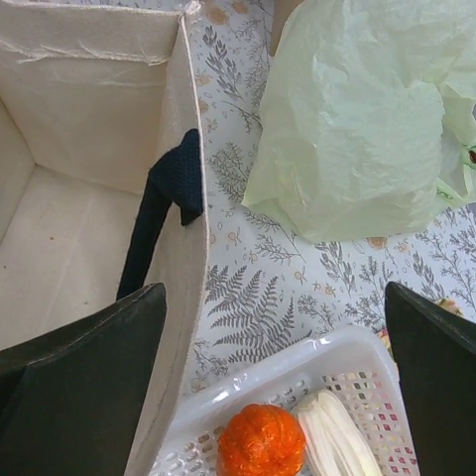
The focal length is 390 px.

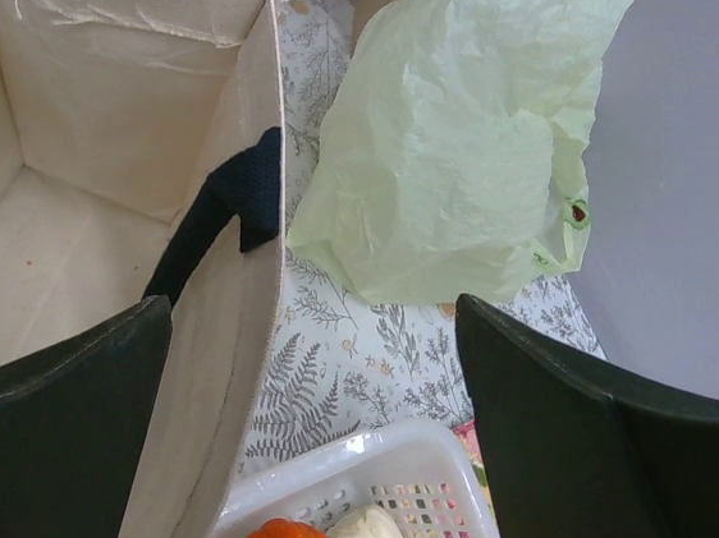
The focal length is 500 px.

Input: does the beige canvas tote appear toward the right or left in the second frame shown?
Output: Left.
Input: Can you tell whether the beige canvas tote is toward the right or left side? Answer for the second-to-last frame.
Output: Left.
